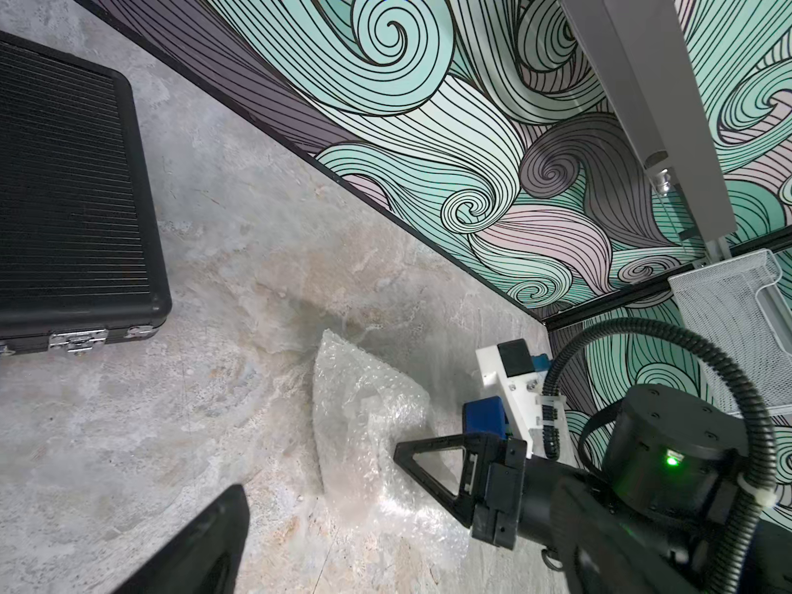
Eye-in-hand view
**Need to know: does aligning with the black case @ 34,179 require a leftward move of the jaws? Return JSON.**
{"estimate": true}

**Quick one: in the hand's frame, is the black case @ 34,179 up or down from the tool line, and how far? (in inches) Return JSON. Positive means down.**
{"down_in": -2.3}

**Still short of the black case @ 34,179 after the jaws advance 3 inches straight ahead? Return JSON.**
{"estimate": true}

